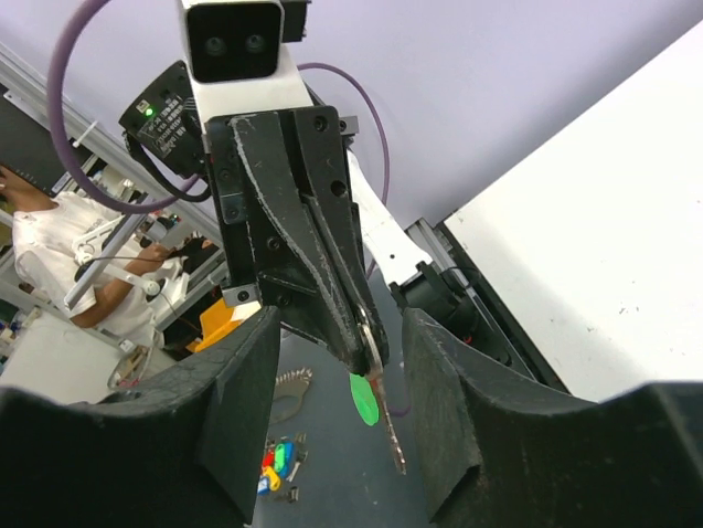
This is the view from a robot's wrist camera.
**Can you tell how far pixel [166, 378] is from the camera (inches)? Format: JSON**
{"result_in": 3.3}

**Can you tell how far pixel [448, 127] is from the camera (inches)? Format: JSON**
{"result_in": 31.2}

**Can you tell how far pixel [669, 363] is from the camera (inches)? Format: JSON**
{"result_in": 18.2}

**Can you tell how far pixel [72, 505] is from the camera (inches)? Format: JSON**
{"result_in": 1.6}

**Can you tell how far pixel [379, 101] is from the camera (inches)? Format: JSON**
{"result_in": 29.3}

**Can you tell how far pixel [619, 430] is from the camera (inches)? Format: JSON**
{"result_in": 1.5}

